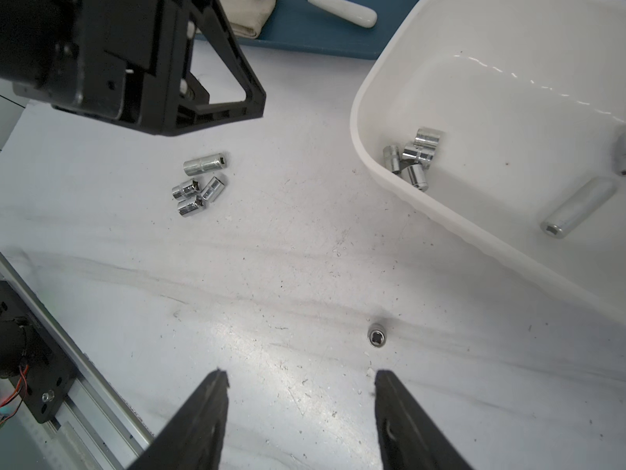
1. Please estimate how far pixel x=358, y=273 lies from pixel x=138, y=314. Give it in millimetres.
approx. 258 mm
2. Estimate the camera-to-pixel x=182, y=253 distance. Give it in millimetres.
approx. 299 mm
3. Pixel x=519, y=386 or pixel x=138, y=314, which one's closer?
pixel x=519, y=386
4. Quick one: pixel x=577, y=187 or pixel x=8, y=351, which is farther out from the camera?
pixel x=8, y=351
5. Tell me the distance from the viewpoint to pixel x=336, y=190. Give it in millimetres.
approx. 269 mm
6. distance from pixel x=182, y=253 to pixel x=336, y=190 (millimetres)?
approx. 188 mm
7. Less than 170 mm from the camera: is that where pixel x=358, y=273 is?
no
